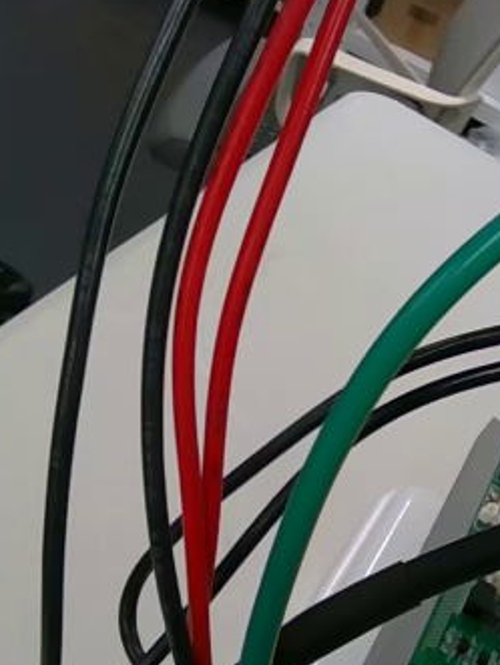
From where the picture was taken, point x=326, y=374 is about 21.4 inches away.
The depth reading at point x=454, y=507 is 11.5 inches.
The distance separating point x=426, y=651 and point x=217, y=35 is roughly 100.4 inches.
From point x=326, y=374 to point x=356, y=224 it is 7.9 inches.
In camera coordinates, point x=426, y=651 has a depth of 9.5 inches.
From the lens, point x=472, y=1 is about 54.2 inches away.
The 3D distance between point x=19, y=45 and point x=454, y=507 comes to 93.0 inches.
